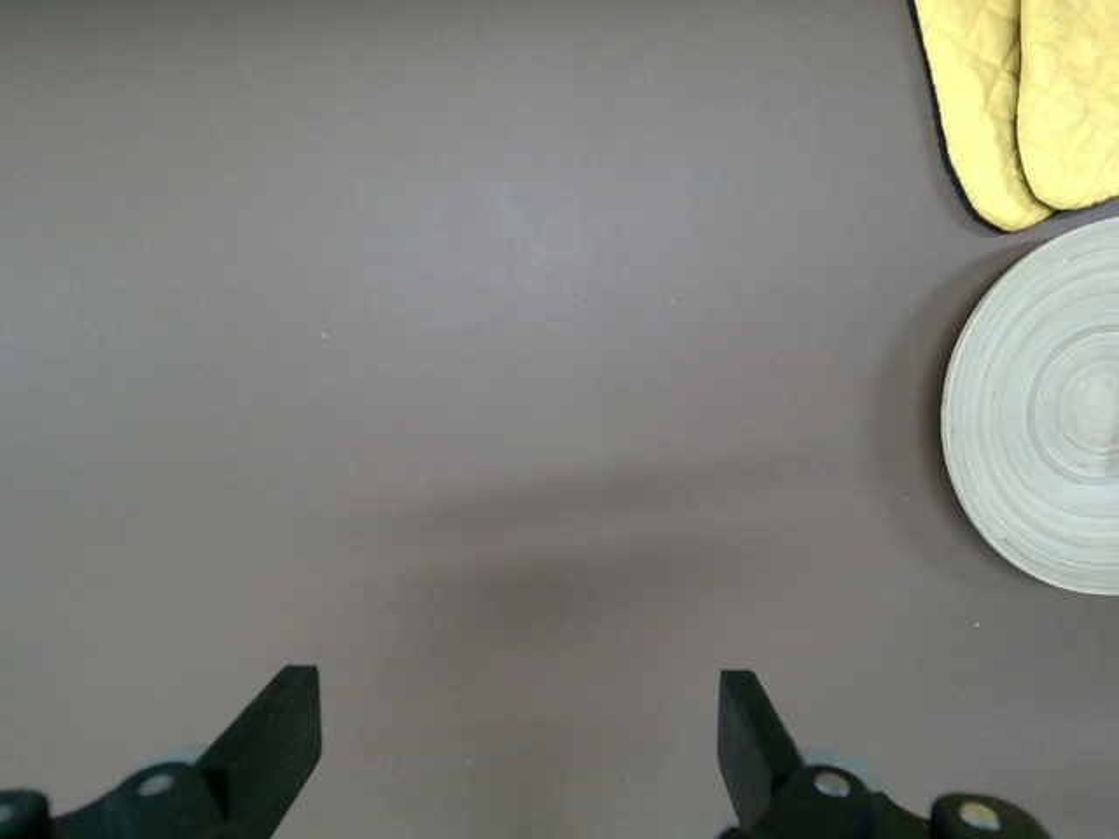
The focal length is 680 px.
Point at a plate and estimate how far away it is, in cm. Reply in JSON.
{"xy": [1032, 388], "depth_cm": 54.4}
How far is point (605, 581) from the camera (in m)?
0.570
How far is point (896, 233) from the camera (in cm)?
53.8
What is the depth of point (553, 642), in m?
0.576
